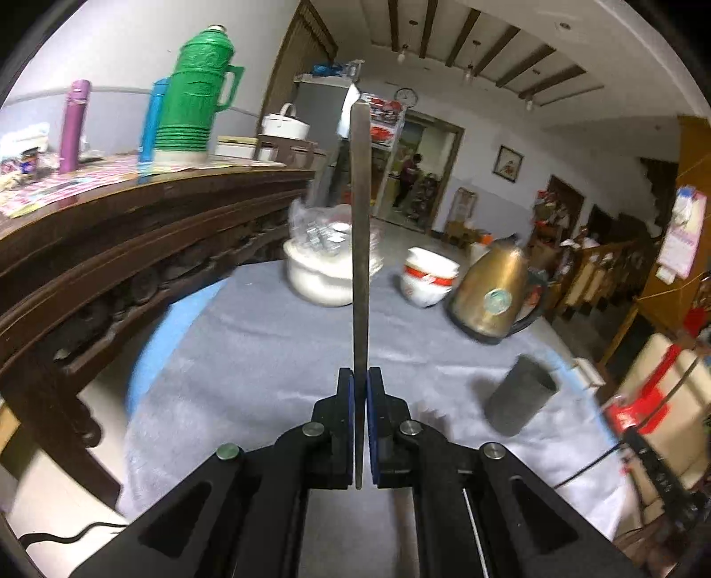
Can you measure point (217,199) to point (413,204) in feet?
approximately 15.8ft

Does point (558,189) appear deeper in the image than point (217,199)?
yes

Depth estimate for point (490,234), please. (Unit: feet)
approximately 13.9ft

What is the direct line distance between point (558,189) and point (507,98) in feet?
approximately 6.4ft

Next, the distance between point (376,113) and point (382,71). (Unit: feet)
approximately 5.7ft

